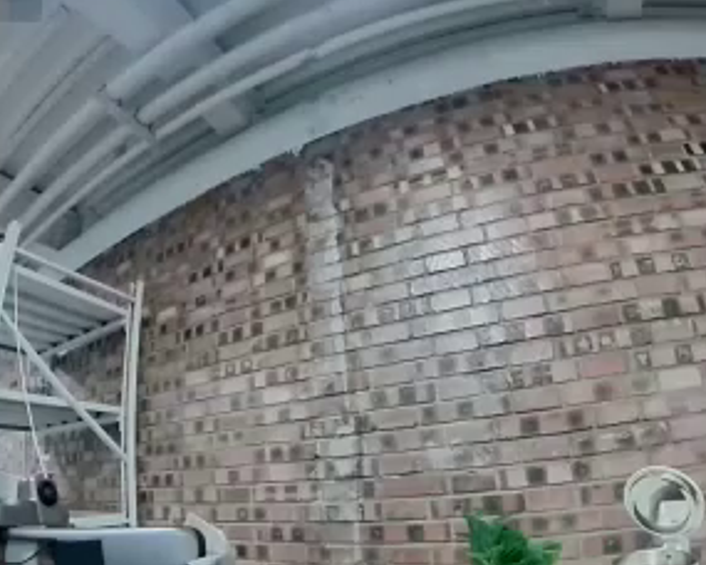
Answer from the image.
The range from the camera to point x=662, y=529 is 40.3 cm.
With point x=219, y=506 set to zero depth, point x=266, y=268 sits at 31.7 cm.
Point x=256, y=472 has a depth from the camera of 104.1 cm.
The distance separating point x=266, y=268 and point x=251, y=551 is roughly 96.8 cm.
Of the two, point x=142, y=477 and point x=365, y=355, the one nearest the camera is point x=365, y=355.
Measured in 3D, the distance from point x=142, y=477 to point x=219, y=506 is 44.8 cm.
